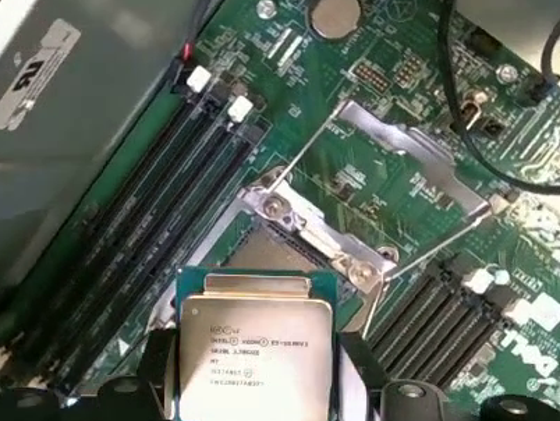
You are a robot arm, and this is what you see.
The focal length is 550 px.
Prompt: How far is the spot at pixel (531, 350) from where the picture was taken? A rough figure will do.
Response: From the viewpoint of this photo, the spot at pixel (531, 350) is 25 cm away.

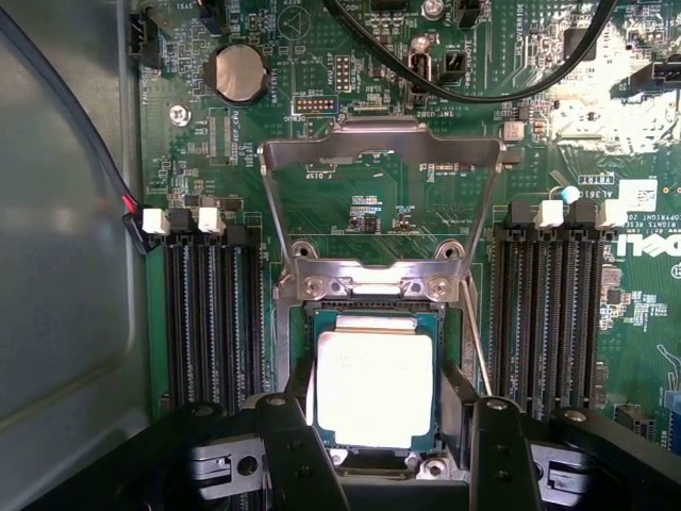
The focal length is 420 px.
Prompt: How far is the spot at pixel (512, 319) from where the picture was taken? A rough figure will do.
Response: From the viewpoint of this photo, the spot at pixel (512, 319) is 16 cm away.

